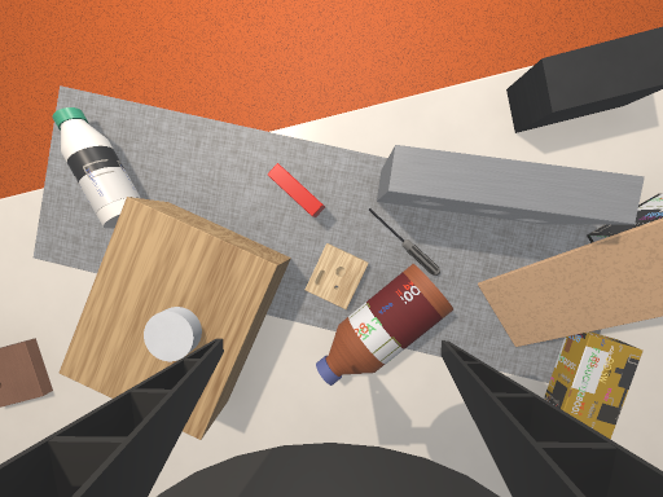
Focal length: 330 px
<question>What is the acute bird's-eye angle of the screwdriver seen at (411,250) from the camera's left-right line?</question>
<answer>approximately 43°</answer>
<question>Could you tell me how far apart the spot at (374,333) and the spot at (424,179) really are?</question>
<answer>approximately 16.1cm</answer>
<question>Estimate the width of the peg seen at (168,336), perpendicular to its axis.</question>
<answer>approximately 4.9cm</answer>
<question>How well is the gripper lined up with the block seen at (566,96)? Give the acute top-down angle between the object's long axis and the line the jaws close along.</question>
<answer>approximately 14°</answer>
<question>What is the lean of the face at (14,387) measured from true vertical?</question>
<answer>approximately 90°</answer>
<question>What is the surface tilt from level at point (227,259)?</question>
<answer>approximately 0°</answer>
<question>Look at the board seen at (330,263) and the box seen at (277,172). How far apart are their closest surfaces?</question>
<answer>approximately 3.3cm</answer>
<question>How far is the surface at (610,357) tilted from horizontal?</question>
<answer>approximately 0°</answer>
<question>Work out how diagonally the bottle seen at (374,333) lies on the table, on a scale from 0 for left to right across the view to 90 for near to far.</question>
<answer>approximately 41°</answer>
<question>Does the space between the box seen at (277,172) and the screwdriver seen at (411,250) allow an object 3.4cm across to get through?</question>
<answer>yes</answer>
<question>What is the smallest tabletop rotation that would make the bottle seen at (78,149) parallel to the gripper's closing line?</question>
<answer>approximately 61°</answer>
